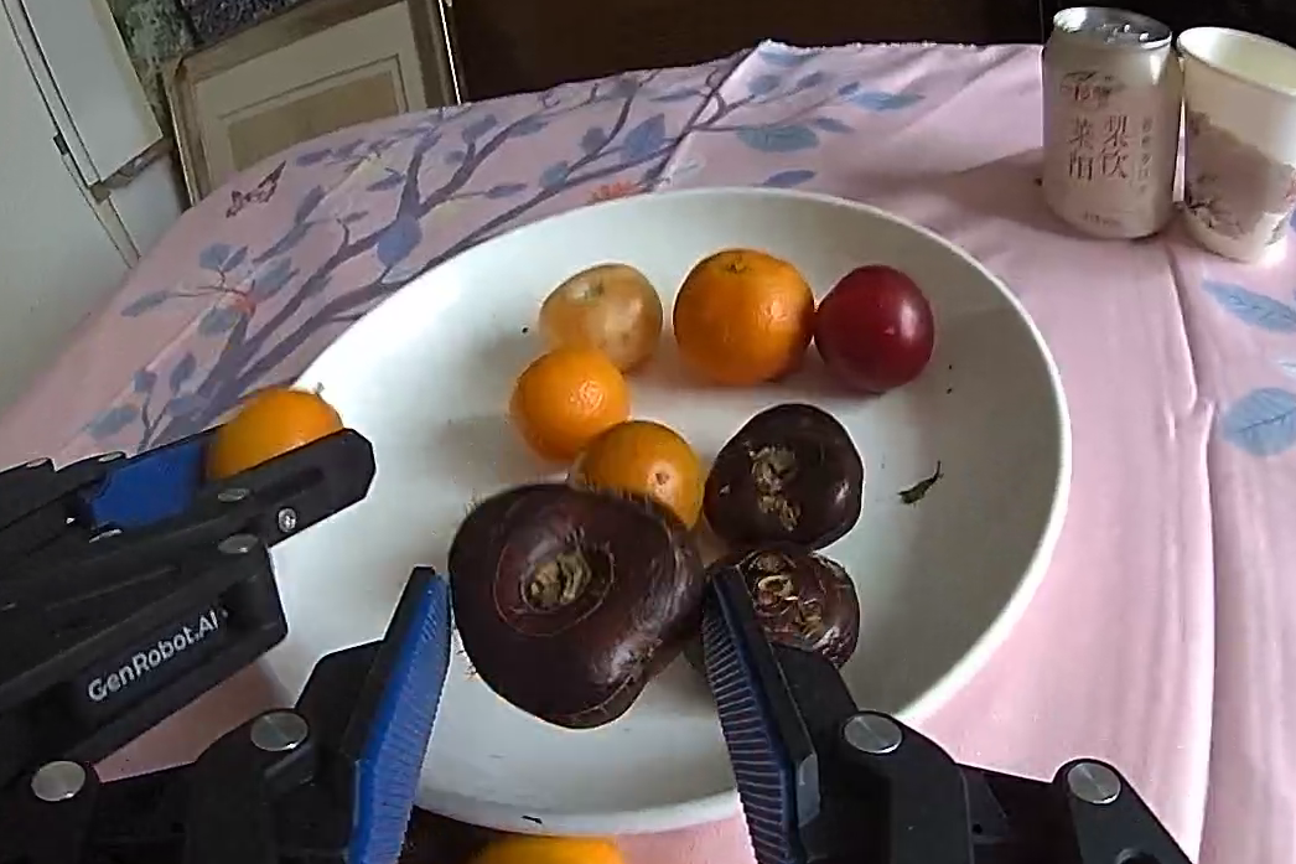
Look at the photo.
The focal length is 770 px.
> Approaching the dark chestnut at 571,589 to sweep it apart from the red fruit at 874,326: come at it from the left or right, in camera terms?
right
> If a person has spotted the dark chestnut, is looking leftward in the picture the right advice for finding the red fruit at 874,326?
no
